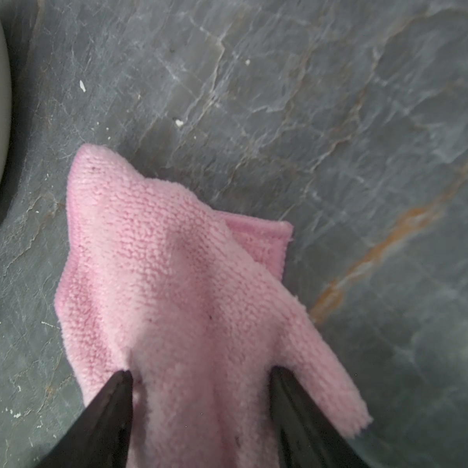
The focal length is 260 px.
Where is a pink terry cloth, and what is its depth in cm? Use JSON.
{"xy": [176, 306], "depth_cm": 9.4}
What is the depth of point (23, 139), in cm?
20.3
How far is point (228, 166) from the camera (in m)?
0.111
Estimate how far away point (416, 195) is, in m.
0.078
